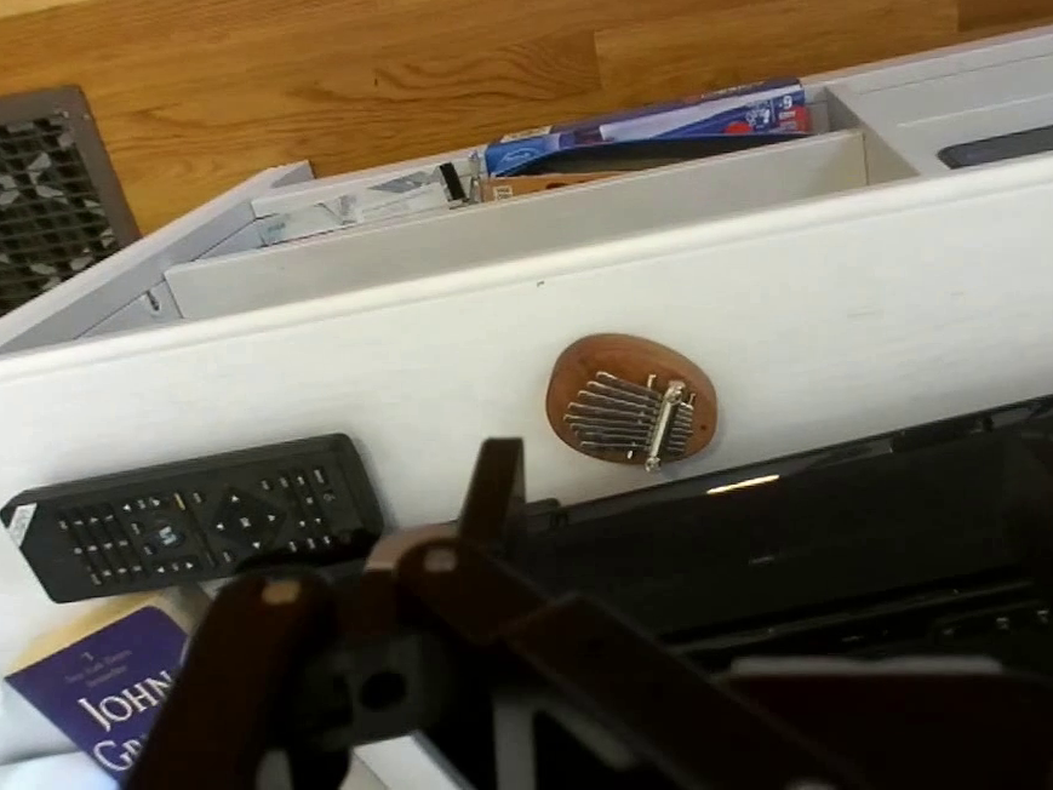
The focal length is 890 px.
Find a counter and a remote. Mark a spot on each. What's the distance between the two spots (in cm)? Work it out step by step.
Counter: at (401, 367), depth ≈ 37.4 cm
Remote: at (196, 511), depth ≈ 38.3 cm
Gap in the image plane ≈ 11.0 cm
Depth gap = 38.3 - 37.4 = 0.9 cm
Distance = √(gap in the image plane² + depth gap²) = √(11.0² + 0.9²) = 11.0 cm
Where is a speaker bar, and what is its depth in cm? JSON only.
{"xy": [850, 549], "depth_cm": 31.8}
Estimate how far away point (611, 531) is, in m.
0.349
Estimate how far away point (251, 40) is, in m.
0.947
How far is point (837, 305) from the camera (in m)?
0.346
